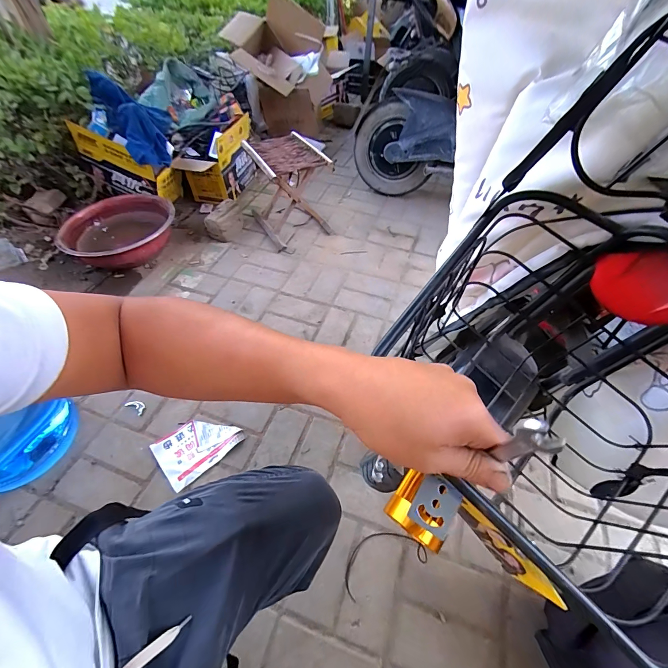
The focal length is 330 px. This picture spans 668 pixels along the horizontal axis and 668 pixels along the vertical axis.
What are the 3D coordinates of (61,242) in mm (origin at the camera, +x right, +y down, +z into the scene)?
(-916, -306, 1112)

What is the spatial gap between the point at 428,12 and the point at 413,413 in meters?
1.553

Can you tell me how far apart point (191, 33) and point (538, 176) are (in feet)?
7.458

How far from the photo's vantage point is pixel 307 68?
5.551 ft

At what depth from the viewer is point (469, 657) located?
58.5 cm

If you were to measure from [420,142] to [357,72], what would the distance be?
52.57 inches

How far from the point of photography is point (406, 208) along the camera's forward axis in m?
1.477

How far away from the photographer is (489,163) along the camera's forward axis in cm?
40.6

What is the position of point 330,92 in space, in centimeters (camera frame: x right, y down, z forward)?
(-2.3, -150.8, 207.0)

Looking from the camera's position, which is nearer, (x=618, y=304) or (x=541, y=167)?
(x=541, y=167)

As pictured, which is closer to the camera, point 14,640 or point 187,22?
point 14,640

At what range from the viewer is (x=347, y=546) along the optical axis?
699mm

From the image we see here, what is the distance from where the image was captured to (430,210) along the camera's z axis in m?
1.424

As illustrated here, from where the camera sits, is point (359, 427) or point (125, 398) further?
point (125, 398)

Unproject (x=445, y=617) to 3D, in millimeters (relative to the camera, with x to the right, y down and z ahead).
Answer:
(209, 532, 622)

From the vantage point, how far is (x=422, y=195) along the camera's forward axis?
61.30 inches

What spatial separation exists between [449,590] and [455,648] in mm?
84

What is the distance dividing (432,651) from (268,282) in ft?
3.501

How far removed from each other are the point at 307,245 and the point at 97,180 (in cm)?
83.0

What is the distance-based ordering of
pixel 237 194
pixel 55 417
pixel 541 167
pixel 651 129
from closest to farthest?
pixel 651 129
pixel 541 167
pixel 55 417
pixel 237 194

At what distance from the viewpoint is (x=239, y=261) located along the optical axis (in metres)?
1.269

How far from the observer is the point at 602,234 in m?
0.352

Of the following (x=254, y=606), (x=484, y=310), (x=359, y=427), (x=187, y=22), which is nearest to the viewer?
(x=359, y=427)
